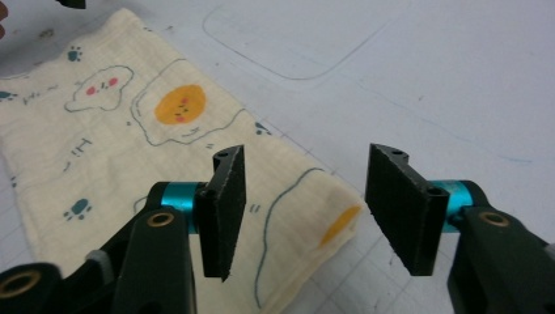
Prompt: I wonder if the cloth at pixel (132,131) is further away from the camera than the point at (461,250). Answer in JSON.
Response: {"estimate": true}

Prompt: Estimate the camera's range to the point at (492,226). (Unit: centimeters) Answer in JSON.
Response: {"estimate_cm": 6}

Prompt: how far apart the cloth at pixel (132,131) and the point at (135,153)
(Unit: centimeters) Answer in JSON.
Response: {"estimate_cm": 2}

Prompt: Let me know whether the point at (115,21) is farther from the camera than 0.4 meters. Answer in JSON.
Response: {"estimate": false}

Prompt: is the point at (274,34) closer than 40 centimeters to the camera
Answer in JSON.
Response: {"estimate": true}

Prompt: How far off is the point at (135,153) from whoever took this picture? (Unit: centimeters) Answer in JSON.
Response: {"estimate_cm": 19}

